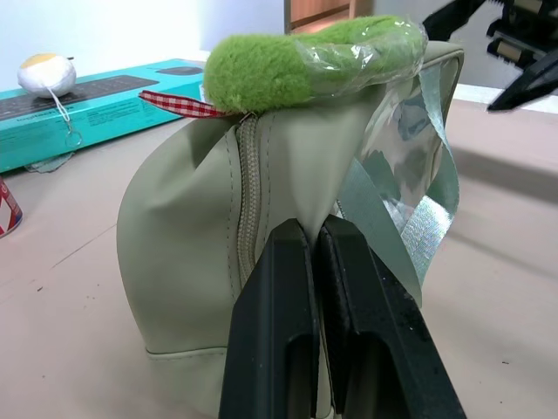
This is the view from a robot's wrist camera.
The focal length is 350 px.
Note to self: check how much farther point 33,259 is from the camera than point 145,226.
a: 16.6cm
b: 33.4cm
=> a
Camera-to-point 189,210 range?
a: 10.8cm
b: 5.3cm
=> a
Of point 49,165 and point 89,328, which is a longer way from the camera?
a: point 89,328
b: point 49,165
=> b
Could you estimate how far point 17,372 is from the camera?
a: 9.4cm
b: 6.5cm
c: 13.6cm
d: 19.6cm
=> d
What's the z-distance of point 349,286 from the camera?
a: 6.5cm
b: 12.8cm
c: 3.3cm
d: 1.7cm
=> a
